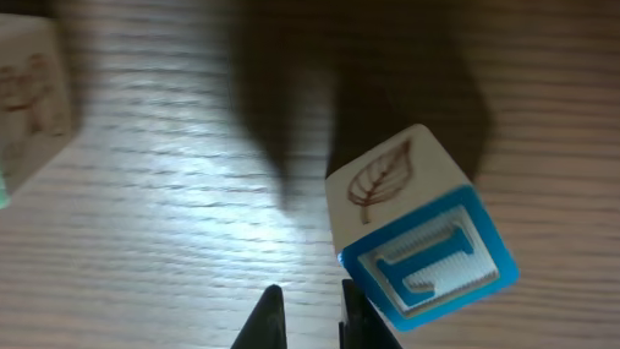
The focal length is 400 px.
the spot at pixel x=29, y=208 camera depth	4.2 inches
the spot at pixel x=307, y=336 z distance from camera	5.3 inches
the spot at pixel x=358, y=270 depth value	3.3 inches
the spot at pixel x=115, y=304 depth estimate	4.9 inches
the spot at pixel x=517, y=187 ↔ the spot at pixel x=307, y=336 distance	3.2 inches
